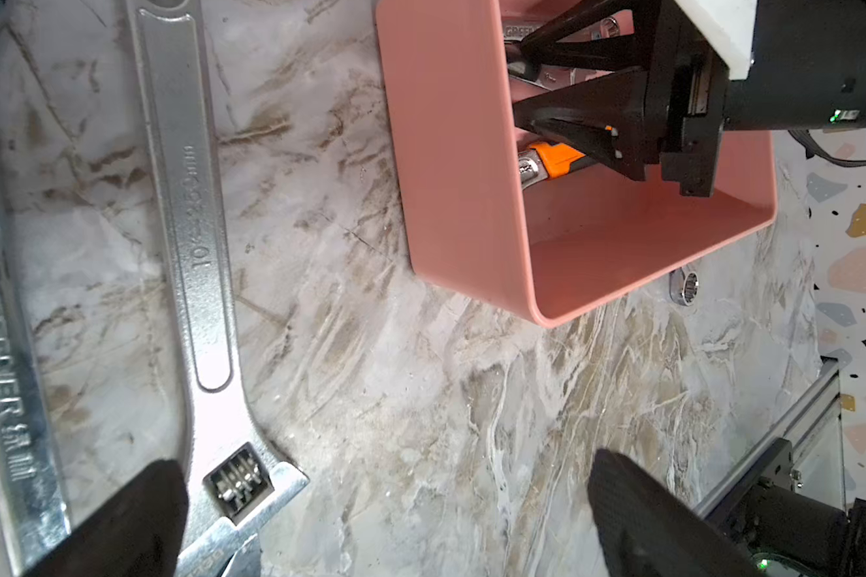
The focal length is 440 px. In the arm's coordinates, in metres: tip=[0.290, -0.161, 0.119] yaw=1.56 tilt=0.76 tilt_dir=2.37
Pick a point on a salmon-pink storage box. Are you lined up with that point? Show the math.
Salmon-pink storage box: at (448, 127)
Spot straight below the gripper: (251, 369)
Gap right in the image ~ 0.061 m
Gap up in the image ~ 0.092 m
Image right, in the arm's axes = (cos(yaw), sin(yaw)) = (cos(1.56), sin(1.56)) = (0.011, 1.000)
Image up, in the arm's axes = (-sin(yaw), cos(yaw)) = (-1.000, 0.011)
Move = gap right * image right + gap up * image up = 0.061 * (0.011, 1.000) + 0.092 * (-1.000, 0.011) = (-0.091, 0.062) m
New position = tip + move = (0.290, -0.161) + (-0.091, 0.062) = (0.199, -0.099) m
Length of the move = sqrt((-0.091)**2 + 0.062**2) = 0.110 m
Lined up (within 0.02 m)? 0.110 >= 0.02, so no
